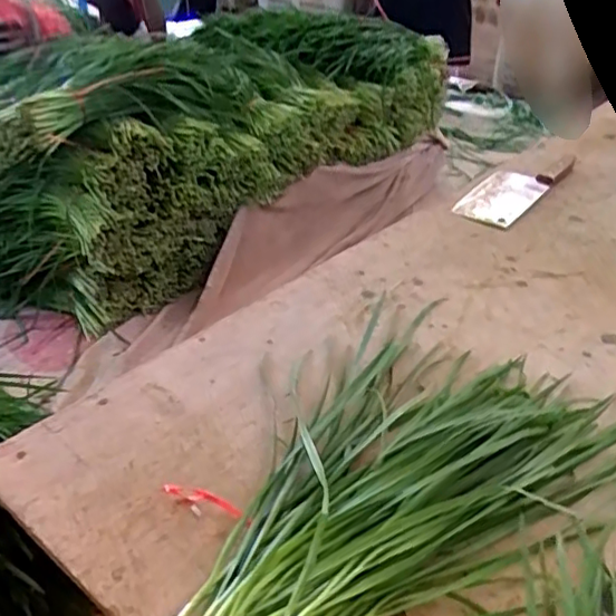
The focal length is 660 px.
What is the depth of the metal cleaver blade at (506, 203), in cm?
94.7
